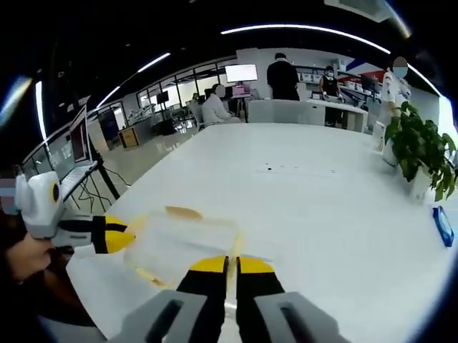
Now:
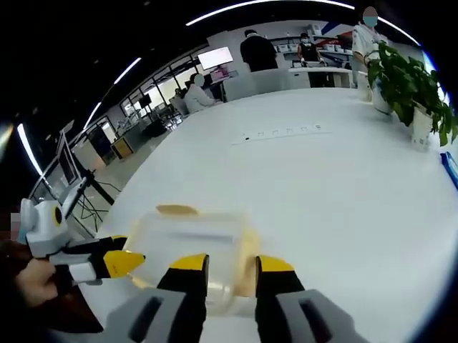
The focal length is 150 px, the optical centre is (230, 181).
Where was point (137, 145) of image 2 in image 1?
[144, 138]
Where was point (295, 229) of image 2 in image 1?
[302, 258]
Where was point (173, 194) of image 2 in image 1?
[191, 205]
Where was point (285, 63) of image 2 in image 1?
[305, 93]
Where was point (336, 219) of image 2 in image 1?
[334, 254]
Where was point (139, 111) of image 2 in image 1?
[154, 105]
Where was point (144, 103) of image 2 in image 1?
[162, 99]
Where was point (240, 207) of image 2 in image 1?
[257, 233]
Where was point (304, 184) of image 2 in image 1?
[313, 222]
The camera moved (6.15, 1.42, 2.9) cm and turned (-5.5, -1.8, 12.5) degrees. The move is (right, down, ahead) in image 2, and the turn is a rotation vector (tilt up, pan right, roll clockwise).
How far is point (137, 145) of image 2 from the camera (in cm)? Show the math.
Match in image 1: (144, 138)
Lens distortion: too large to triangulate
Estimated depth ≈ 346.3 cm
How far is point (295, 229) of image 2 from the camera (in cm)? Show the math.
Match in image 1: (302, 258)
Lens distortion: too large to triangulate
Estimated depth ≈ 18.2 cm
